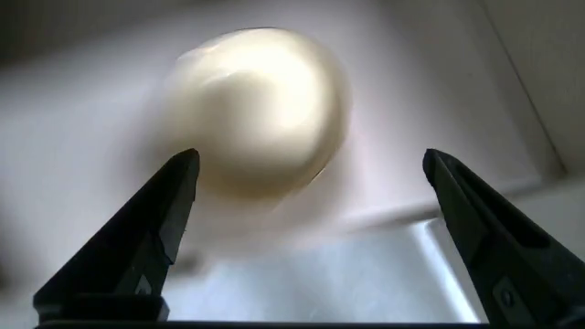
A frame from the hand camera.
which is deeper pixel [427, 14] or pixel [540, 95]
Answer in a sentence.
The farther one is pixel [427, 14].
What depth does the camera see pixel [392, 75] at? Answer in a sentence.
Its depth is about 22.5 cm.
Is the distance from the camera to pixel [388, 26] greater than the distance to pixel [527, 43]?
Yes.
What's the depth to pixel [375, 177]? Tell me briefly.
Estimated at 20.8 cm.
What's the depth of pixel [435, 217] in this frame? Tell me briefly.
Depth: 20.0 cm.
